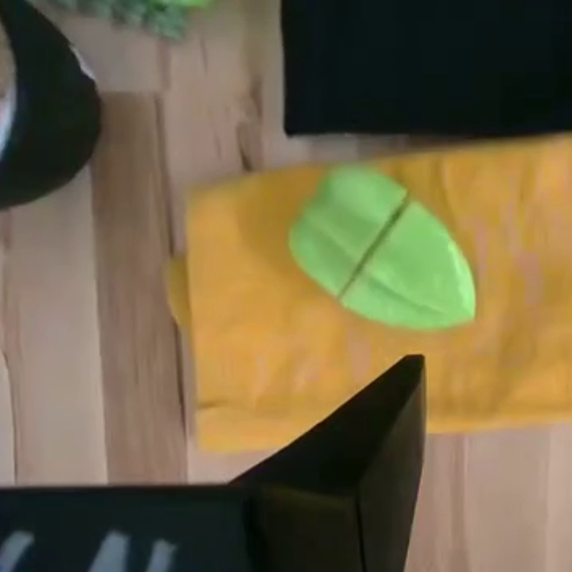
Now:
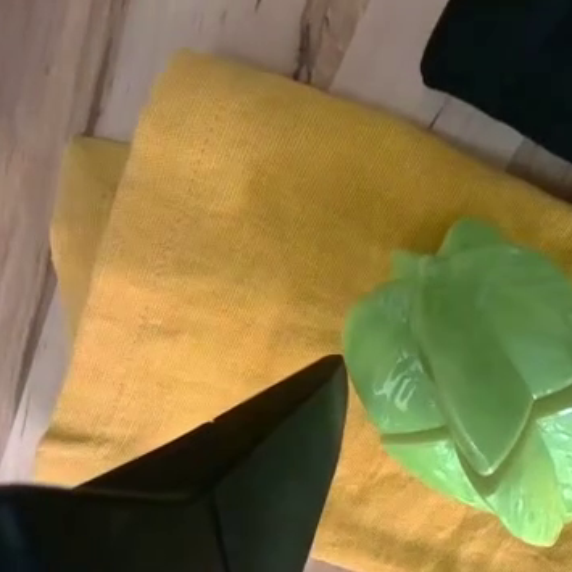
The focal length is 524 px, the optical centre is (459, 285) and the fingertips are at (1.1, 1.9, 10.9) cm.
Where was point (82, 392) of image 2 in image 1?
[207, 375]
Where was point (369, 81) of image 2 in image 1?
[279, 158]
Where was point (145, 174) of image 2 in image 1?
[196, 245]
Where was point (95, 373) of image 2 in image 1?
[210, 361]
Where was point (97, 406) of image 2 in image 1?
[217, 381]
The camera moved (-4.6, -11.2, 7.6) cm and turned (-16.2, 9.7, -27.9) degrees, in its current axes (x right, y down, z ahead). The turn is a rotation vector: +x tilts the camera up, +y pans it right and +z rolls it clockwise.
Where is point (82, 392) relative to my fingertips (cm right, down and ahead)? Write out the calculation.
Same point in image 1: (207, 375)
Lens distortion: small
With the camera's turn undone = (207, 375) rotated by (16.2, -9.7, 27.9) degrees = (104, 63)
Shift in y = 63 − 392 = -329 px
Pixels from centre = 63 − 285 = -222 px
Depth = (focal length × move down − pixels from centre × move ahead) ÷ shift = (524 × (-11.2) − (-222) × 7.6) ÷ (-329) = (-5868.8 − (-1687.2)) ÷ (-329) = -4181.6 ÷ (-329) = 12.7 cm
Right of the camera ≈ -9.3 cm
Down from the camera ≈ 2.6 cm
Offset = (right, down, depth) − fingertips = (-9.3, 2.6, 12.7) − (1.1, 1.9, 10.9) = (-10.4, 0.7, 1.8) cm
Would closing now pinch that exact spot? no
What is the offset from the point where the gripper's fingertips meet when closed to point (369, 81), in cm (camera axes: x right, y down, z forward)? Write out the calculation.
Same point in image 1: (279, 158)
Lens distortion: small
With the camera's turn undone = (279, 158) rotated by (16.2, -9.7, 27.9) degrees = (282, -141)
Shift in y = -141 − 81 = -222 px
Pixels from centre = -141 − 285 = -426 px
Depth = (focal length × move down − pixels from centre × move ahead) ÷ shift = (524 × (-11.2) − (-426) × 7.6) ÷ (-222) = (-5868.8 − (-3237.6)) ÷ (-222) = -2631.2 ÷ (-222) = 11.9 cm
Right of the camera = (x − centre x) × depth ÷ focal length = (369 − 459) × 11.9 ÷ 524 = -2.0 cm
Down from the camera = (y − centre y) × depth ÷ focal length = (81 − 285) × 11.9 ÷ 524 = -4.6 cm
Offset = (right, down, depth) − fingertips = (-2.0, -4.6, 11.9) − (1.1, 1.9, 10.9) = (-3.1, -6.5, 1.0) cm
Would closing now pinch that exact spot? no
